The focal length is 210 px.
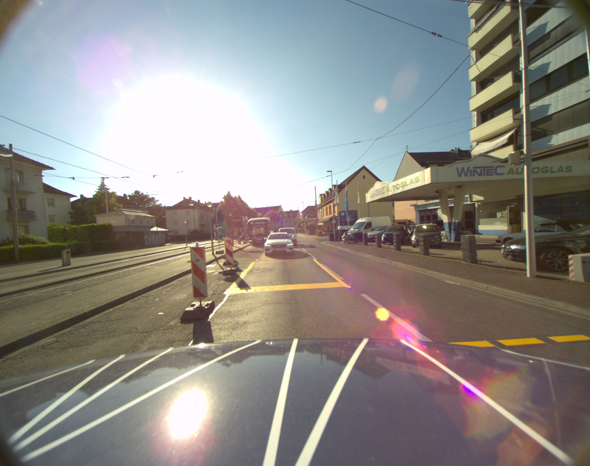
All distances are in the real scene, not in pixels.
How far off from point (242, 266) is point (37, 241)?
25033 millimetres

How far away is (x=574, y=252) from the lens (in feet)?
17.8

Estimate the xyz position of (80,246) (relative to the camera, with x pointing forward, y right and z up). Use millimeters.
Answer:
(23003, -24001, -1253)

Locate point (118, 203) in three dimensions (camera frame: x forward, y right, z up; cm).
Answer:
(5351, -4603, 810)

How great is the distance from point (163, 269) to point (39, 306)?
4.29m

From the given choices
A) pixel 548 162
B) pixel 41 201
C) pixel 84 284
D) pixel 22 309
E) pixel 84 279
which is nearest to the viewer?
pixel 22 309

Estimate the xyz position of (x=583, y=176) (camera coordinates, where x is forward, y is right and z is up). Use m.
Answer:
(11.00, 15.26, 3.11)

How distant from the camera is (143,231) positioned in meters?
33.8

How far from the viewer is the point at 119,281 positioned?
843cm

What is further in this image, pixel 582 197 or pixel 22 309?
pixel 582 197

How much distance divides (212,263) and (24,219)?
2533 cm

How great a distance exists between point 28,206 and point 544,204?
46339mm

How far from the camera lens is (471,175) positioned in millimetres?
10482

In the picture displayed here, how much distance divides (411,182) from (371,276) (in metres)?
7.68

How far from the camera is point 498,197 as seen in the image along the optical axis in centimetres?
1629

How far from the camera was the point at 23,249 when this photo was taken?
1813cm

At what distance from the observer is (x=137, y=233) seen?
34007 mm

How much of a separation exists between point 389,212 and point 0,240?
51391 millimetres

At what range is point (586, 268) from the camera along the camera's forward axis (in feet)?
14.9

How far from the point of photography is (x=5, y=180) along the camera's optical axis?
20.5 metres

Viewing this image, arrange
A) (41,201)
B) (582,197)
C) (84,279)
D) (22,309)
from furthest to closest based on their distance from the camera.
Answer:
(41,201) → (582,197) → (84,279) → (22,309)

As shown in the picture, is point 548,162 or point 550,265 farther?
point 548,162

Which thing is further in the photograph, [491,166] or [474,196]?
[474,196]
